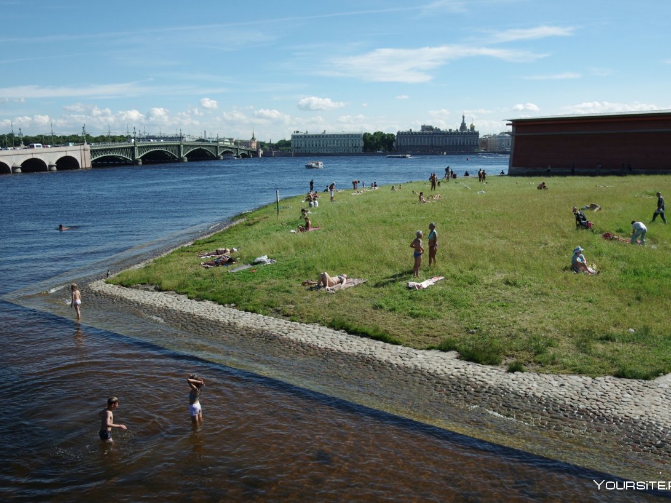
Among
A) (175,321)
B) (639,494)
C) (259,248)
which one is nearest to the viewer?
(639,494)

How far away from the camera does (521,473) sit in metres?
10.4

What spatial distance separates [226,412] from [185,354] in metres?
3.91

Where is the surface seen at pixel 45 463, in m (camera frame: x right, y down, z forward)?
(-5.66, 4.15, 10.98)

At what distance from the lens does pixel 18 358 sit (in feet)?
53.5

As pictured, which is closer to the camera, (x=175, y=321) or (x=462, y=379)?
(x=462, y=379)

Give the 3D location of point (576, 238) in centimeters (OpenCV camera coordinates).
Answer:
(1018, -56, 2424)

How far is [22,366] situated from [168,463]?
7339mm

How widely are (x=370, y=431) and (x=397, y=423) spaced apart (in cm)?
67

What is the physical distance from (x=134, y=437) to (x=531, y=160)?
2305 inches

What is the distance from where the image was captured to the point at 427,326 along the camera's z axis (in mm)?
16698

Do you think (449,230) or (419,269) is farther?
(449,230)

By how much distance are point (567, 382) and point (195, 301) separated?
1291 cm

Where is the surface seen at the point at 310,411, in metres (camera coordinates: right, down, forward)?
(-0.57, 3.60, 12.83)

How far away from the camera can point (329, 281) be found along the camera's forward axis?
20406 mm

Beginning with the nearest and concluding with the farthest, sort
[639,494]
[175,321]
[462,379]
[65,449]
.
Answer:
1. [639,494]
2. [65,449]
3. [462,379]
4. [175,321]

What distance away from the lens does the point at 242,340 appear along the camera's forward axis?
17056mm

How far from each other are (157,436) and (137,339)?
247 inches

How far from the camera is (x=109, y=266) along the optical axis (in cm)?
2839

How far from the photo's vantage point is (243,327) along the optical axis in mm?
17929

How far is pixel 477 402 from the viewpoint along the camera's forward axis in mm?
12809

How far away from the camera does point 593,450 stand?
35.8ft

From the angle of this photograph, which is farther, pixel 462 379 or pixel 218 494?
pixel 462 379
